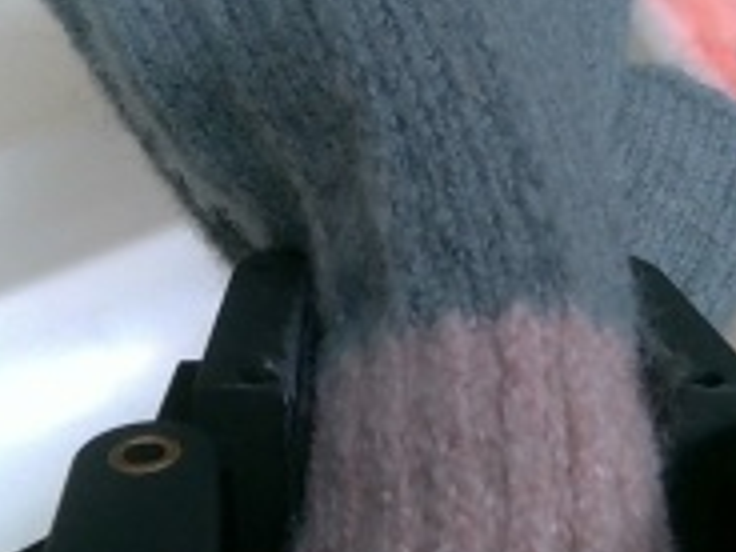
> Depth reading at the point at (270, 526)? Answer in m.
About 0.075 metres.
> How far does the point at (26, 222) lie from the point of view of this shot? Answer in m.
The depth is 0.263 metres.
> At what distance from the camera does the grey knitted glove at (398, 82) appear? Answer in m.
Close to 0.082 metres.
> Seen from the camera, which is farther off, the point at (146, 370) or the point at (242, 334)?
It would be the point at (146, 370).
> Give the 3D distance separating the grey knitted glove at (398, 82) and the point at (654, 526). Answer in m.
Around 0.045 metres, point to point.
